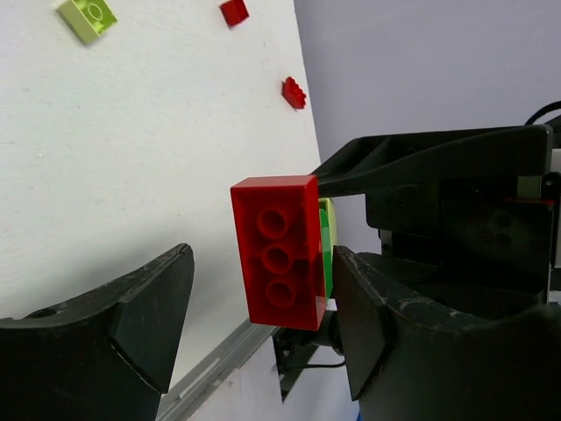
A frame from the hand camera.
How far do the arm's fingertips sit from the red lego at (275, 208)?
2.4 cm.
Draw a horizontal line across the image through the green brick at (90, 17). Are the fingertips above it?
No.
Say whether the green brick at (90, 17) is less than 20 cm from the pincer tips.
No.
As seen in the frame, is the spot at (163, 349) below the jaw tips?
Yes.
